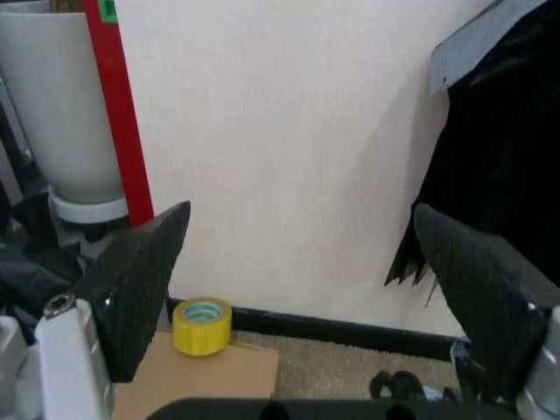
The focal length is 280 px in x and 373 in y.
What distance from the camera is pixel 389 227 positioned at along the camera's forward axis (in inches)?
20.53

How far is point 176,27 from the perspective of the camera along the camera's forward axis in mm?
434

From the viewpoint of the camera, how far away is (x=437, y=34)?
0.39m

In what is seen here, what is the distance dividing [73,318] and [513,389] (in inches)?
4.59

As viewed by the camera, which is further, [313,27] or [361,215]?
[361,215]

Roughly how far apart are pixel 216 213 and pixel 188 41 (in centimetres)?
23.5

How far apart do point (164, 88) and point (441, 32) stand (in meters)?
0.43

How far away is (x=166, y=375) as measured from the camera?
1.743 feet

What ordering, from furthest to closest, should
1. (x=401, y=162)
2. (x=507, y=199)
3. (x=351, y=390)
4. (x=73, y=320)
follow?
(x=351, y=390) > (x=401, y=162) > (x=507, y=199) > (x=73, y=320)

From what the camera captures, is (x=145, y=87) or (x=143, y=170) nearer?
(x=145, y=87)

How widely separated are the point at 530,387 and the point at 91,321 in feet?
0.38

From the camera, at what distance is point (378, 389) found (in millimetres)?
568

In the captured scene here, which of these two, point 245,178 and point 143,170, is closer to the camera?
point 245,178

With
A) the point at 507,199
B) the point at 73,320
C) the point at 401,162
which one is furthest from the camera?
the point at 401,162

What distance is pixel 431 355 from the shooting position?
0.62 m

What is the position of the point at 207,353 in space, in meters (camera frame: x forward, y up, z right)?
(0.544, -0.201, -0.136)

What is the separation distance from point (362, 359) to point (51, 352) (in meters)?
0.64

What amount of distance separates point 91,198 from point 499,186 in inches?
37.57

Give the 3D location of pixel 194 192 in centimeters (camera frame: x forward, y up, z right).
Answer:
(54.6, 3.2, -16.2)

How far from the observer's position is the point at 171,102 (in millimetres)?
483

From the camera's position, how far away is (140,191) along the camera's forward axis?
70.4 centimetres

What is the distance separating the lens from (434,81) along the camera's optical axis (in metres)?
0.36

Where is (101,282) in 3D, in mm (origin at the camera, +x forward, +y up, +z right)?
(77, -14, -49)
